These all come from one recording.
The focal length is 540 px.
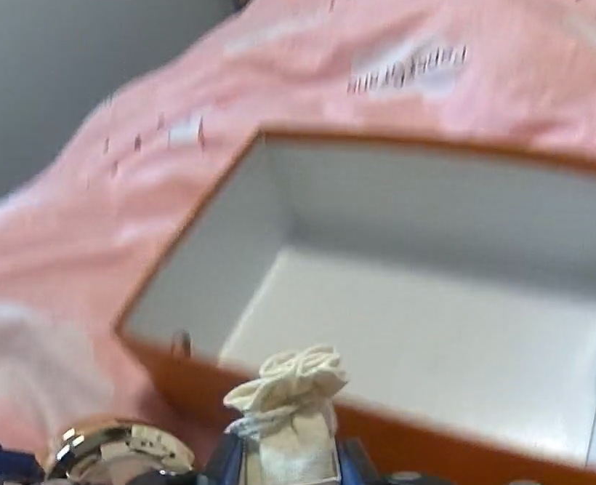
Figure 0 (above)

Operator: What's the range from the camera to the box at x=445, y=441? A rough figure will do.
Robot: The depth is 23 cm.
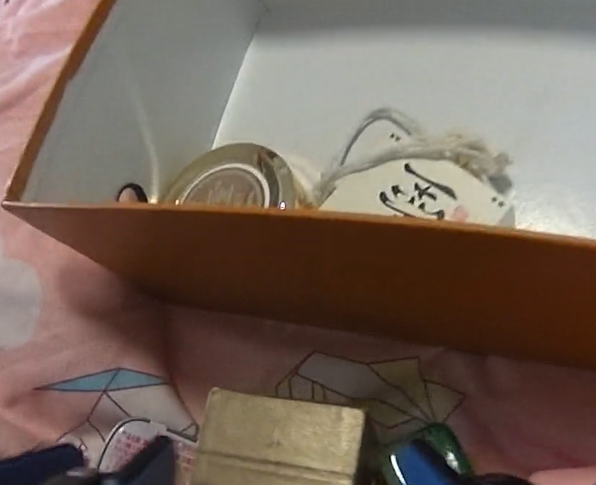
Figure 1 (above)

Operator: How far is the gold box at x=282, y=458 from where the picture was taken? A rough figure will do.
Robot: Maybe 17 cm.
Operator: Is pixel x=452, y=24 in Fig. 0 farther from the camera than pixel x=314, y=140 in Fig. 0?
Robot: Yes
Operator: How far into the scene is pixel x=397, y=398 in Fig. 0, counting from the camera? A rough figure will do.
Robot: Close to 37 cm.
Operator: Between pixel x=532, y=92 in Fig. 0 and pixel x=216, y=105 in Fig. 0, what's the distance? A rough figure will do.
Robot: Around 38 cm.
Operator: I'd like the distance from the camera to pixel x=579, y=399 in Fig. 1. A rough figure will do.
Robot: 19 cm.
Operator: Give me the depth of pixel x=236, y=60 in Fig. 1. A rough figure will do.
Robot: It's 33 cm away.
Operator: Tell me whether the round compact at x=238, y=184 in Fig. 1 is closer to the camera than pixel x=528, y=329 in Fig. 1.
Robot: No
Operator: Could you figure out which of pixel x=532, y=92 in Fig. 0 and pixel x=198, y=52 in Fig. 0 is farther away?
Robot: Pixel x=198, y=52 in Fig. 0 sits farther back.
